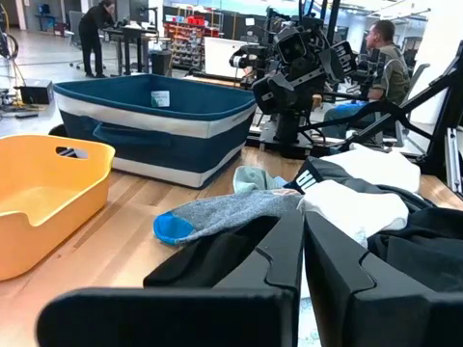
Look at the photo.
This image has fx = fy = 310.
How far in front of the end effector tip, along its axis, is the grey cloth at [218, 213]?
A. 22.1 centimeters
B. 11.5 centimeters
A
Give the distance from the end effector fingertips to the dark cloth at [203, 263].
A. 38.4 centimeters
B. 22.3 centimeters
B
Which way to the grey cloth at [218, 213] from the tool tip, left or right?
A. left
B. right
A
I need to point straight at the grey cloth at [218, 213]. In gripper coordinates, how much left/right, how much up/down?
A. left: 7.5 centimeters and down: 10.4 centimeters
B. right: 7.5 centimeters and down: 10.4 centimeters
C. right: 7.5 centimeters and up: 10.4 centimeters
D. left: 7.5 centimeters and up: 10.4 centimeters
A
